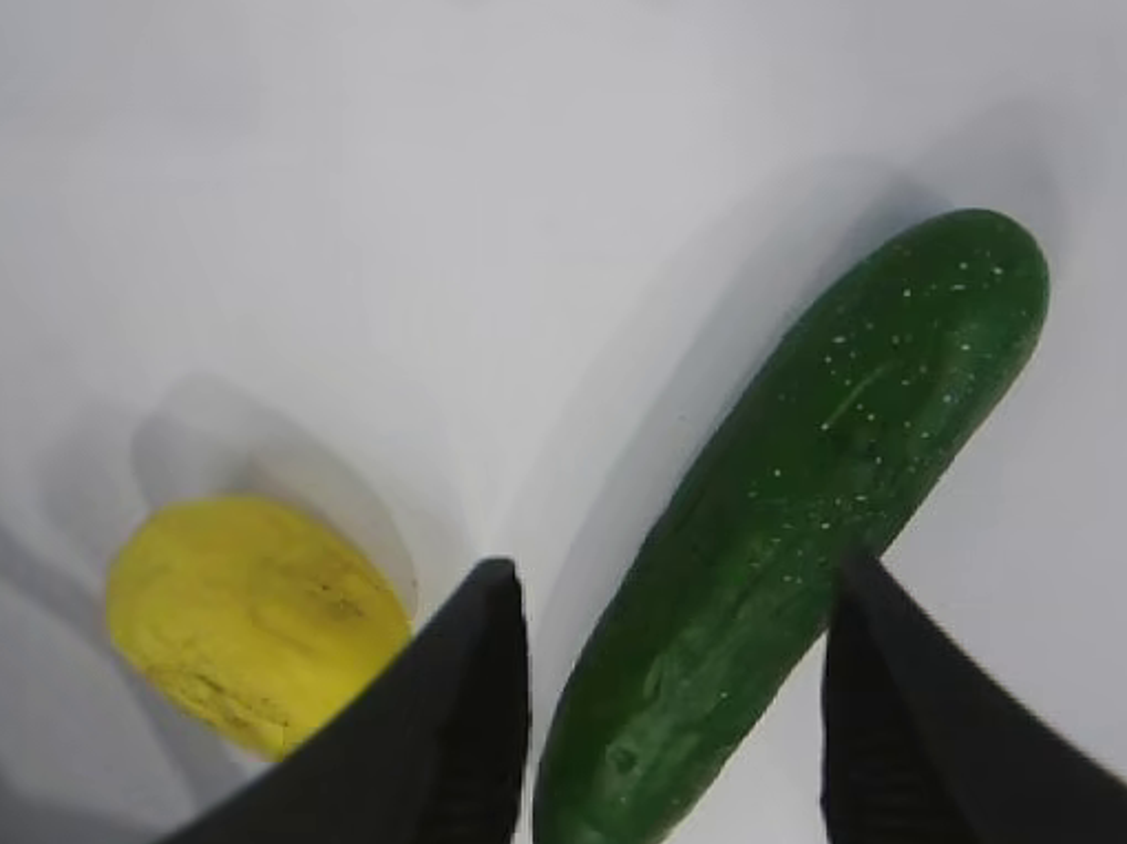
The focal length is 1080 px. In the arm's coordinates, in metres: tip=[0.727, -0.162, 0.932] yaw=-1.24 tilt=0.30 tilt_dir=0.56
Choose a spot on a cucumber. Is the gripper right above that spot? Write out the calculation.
Cucumber: pixel (794, 544)
Where the gripper would land: (694, 446)
Error right in the image ≈ 0.021 m
Error up in the image ≈ -0.017 m
Image right, in the arm's axes = (cos(yaw), sin(yaw)) = (cos(-1.24), sin(-1.24)) = (0.325, -0.946)
Image up, in the arm's axes = (-sin(yaw), cos(yaw)) = (0.946, 0.325)
Move = error right · image right + error up · image up = 0.021 · (0.325, -0.946) + (-0.017) · (0.946, 0.325) = (-0.009, -0.025) m
New position = tip + move = (0.727, -0.162) + (-0.009, -0.025) = (0.718, -0.187) m
Length of the move = √((-0.009)² + (-0.025)²) = 0.027 m
Lined up (within 0.02 m)? 0.027 ≥ 0.02, so no
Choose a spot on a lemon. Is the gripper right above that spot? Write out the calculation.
Lemon: pixel (248, 617)
Where the gripper would land: (694, 446)
Error right in the image ≈ -0.091 m
Error up in the image ≈ -0.032 m
Image right, in the arm's axes = (cos(yaw), sin(yaw)) = (cos(-1.24), sin(-1.24)) = (0.325, -0.946)
Image up, in the arm's axes = (-sin(yaw), cos(yaw)) = (0.946, 0.325)
Move = error right · image right + error up · image up = -0.091 · (0.325, -0.946) + (-0.032) · (0.946, 0.325) = (-0.060, 0.076) m
New position = tip + move = (0.727, -0.162) + (-0.060, 0.076) = (0.667, -0.086) m
Length of the move = √((-0.060)² + 0.076²) = 0.097 m
Lined up (within 0.02 m)? 0.097 ≥ 0.02, so no
